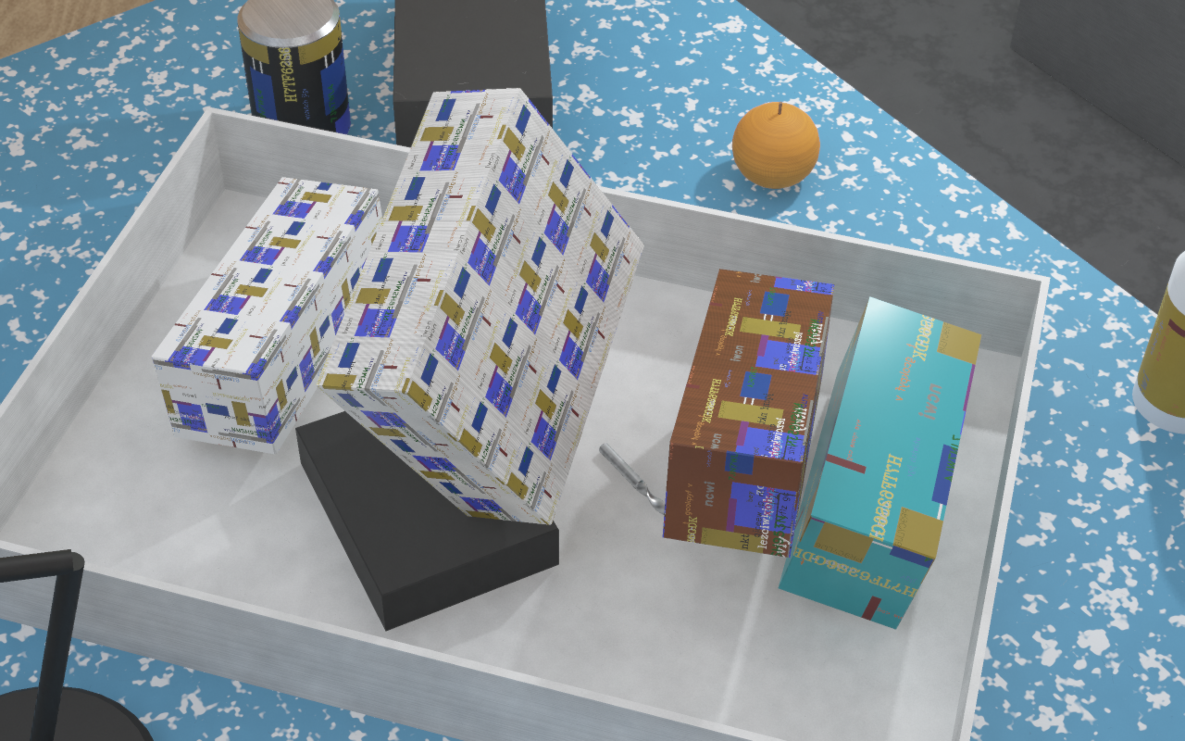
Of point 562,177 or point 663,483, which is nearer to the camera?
point 562,177

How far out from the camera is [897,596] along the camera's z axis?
107.6 centimetres

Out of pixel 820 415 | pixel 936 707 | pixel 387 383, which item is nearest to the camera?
pixel 387 383

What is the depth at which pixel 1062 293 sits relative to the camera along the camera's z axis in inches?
51.38

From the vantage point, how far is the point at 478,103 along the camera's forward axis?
1.04 metres

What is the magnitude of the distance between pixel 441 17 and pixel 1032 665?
64.6 centimetres

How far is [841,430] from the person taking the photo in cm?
109.3

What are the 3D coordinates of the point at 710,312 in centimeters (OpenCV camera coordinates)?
(7.2, -3.5, 112.4)

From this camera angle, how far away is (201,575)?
3.674 feet

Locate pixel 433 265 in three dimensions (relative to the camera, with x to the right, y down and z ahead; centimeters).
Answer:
(-8.6, -5.7, 99.1)

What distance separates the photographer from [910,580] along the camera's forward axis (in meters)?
1.06

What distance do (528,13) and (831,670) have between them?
0.57 meters

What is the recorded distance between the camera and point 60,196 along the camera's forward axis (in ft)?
4.46

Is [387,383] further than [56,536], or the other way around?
[56,536]

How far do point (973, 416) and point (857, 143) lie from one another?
0.948 feet

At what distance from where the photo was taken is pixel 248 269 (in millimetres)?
1194

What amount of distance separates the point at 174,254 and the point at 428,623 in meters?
0.37
